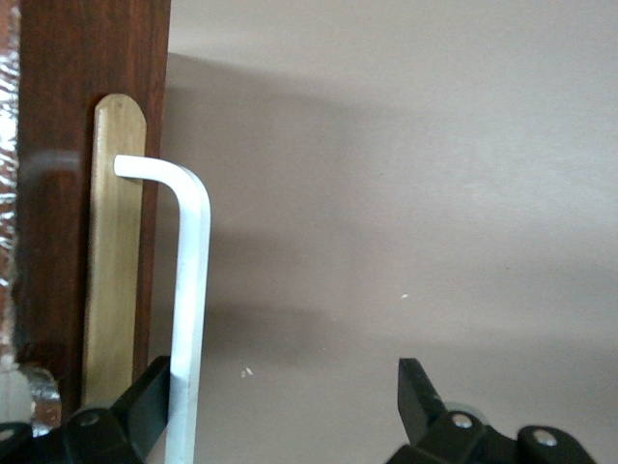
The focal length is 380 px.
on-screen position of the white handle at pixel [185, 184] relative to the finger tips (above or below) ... above
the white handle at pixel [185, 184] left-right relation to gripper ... left
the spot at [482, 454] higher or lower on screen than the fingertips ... lower
